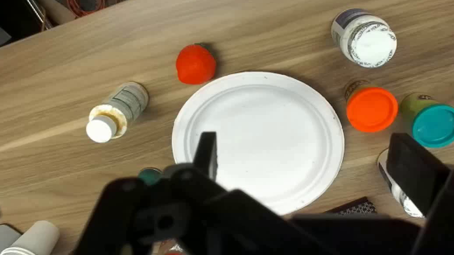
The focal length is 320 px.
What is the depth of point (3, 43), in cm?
133.5
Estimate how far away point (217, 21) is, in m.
0.369
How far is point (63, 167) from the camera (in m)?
0.470
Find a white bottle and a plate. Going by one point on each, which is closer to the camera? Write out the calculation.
White bottle: pixel (363, 35), depth ≈ 28.1 cm
Plate: pixel (271, 118), depth ≈ 41.1 cm
Depths: 28.1 < 41.1
Closer: white bottle
